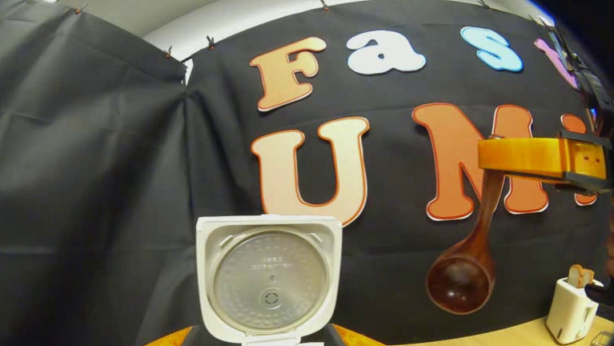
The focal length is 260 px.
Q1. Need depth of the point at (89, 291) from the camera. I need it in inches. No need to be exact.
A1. about 15 inches

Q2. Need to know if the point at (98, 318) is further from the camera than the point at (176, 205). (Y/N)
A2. N

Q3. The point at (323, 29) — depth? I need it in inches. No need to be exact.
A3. about 33 inches

